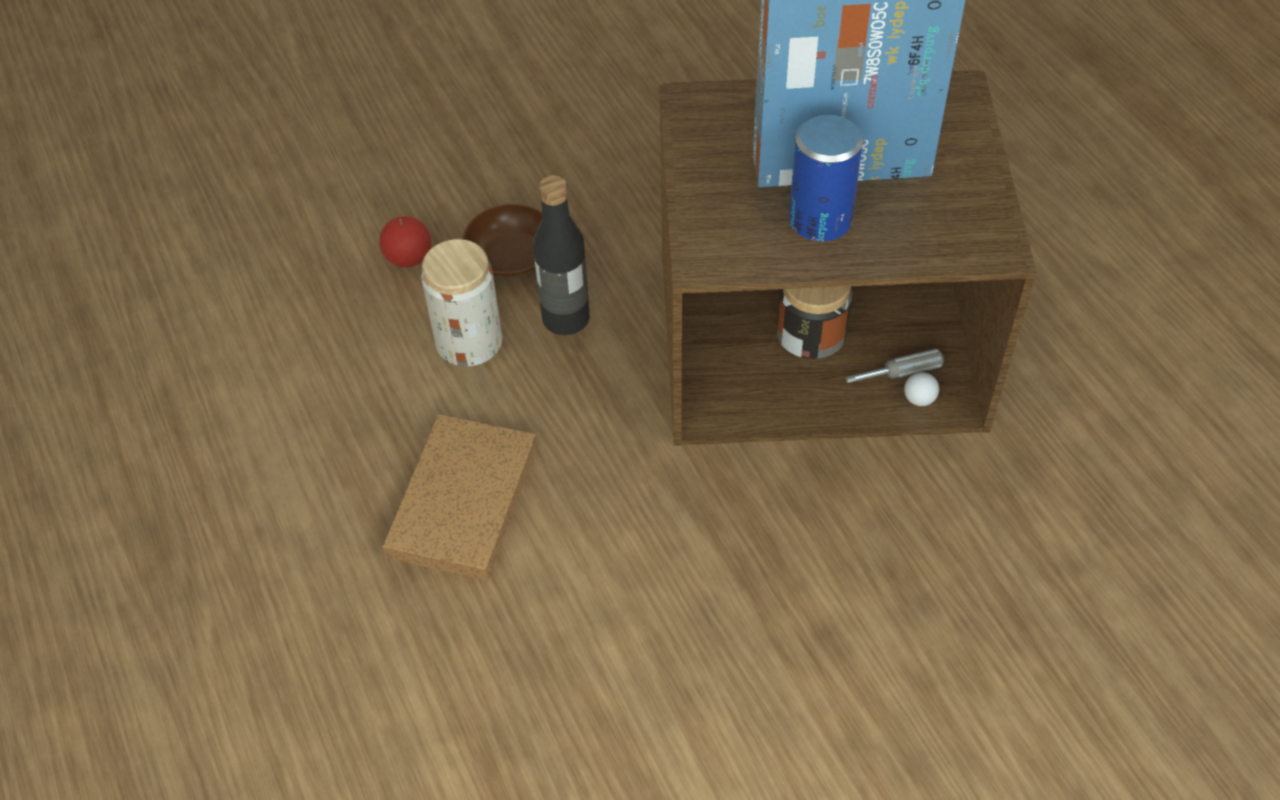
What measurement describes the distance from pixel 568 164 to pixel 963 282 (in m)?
0.562

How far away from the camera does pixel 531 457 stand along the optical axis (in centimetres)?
170.3

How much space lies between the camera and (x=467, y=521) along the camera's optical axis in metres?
1.632

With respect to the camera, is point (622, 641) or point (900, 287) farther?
point (900, 287)

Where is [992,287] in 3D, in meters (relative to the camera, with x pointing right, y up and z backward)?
(0.393, 0.125, -1.640)

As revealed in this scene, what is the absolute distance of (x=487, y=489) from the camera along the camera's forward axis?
5.433 feet

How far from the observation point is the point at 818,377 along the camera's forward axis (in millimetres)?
1760

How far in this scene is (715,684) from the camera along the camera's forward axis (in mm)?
1536

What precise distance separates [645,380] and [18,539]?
0.739m

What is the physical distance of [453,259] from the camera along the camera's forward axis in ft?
5.573

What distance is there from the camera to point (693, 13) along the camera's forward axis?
2.176 metres

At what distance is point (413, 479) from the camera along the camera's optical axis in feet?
5.467

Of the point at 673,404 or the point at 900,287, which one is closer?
the point at 673,404

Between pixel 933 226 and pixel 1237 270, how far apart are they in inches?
21.78

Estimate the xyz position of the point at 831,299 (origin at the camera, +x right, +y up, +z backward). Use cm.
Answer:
(22.1, 11.6, -170.2)

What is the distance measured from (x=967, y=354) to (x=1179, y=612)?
0.391 m

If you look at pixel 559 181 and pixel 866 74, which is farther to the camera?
pixel 559 181

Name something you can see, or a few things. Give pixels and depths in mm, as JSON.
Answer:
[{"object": "can", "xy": [825, 177], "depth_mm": 1444}, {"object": "bowl", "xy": [506, 237], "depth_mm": 1913}]
